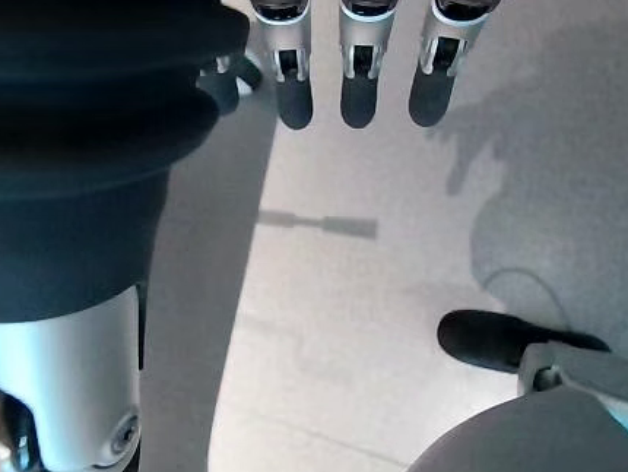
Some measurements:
Camera-to-pixel (336, 141) range, in centimeters? Use a full sentence.
The estimated depth of pixel (336, 141) from the camera is 62.9 centimeters.
Work out how far pixel (332, 440) is from the camera's viewpoint. [centimeters] Use a full sentence.
From the lens, pixel (332, 440) is about 62.3 centimeters away.
How far do you reckon pixel (307, 317) is from pixel (565, 41), in centimeters? Use a full sentence.
A string stretched from pixel (307, 317) to pixel (565, 41) would measure 47.9 centimeters.
Please tell me the depth of pixel (475, 100) as seen from the camera. [centimeters] Use a full sentence.
The depth of pixel (475, 100) is 59.1 centimeters.
For this image, is pixel (565, 41) less than 90 centimeters away from the camera?
Yes.
Estimate the true distance between pixel (336, 141) and pixel (434, 215). [centimeters] Use a full sentence.
Measured in 3D, the distance from pixel (336, 141) to pixel (434, 215) is 16.5 centimeters.
Please tell me the depth of pixel (234, 246) as seen from the camera. [centimeters] Use a full sentence.
Pixel (234, 246) appears at a camera distance of 66.9 centimeters.
Tell me the distance from the viewpoint to pixel (434, 215). [centimeters] Use a full sentence.
From where the picture was taken, pixel (434, 215) is about 60.0 centimeters away.
